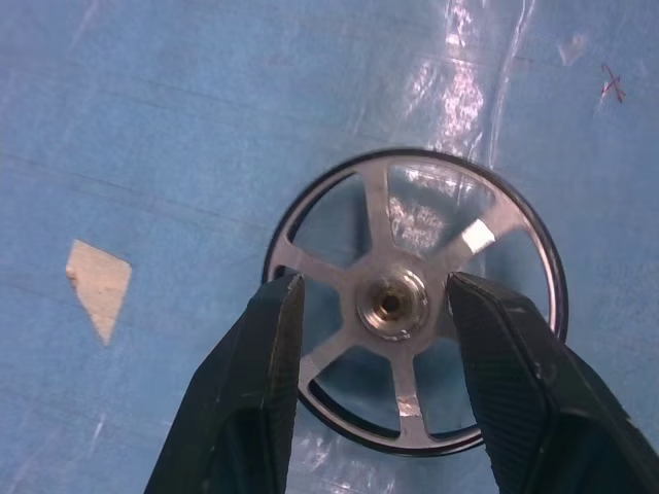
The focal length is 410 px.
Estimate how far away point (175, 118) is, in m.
0.15
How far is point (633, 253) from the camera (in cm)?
13.4
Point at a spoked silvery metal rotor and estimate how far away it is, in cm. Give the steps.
Position in the image: (394, 308)
Edges: (315, 413), (501, 180)
Apparent span = √((501 - 315)² + (413 - 180)²) = 298 px
Physical span ≈ 8.8 cm
Depth = focal length × physical span / apparent span = 410 × 8.8 / 298 = 12.1 cm
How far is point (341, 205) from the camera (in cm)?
14.0
